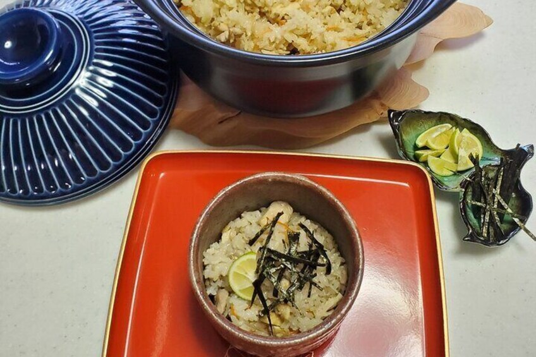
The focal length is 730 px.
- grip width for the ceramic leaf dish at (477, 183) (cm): 6.8
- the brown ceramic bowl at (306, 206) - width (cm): 12.0
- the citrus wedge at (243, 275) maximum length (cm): 3.0
